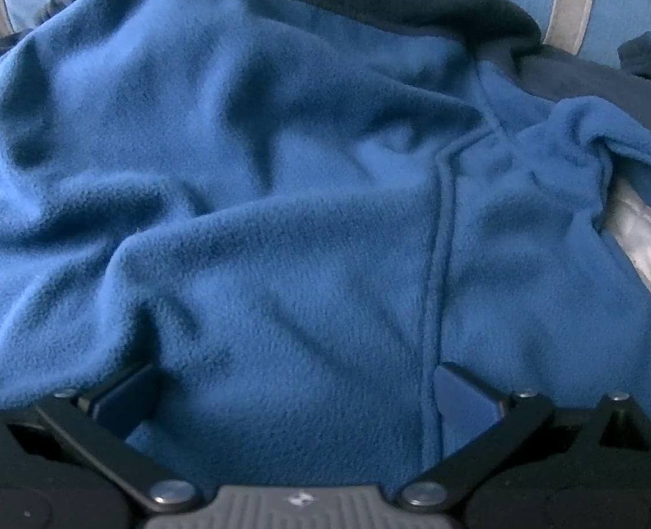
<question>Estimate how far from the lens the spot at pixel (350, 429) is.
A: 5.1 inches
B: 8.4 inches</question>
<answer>A</answer>
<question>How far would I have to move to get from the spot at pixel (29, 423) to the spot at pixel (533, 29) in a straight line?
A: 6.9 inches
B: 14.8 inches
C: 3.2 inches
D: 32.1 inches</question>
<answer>B</answer>
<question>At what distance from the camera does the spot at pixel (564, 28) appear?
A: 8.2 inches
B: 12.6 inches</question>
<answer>B</answer>
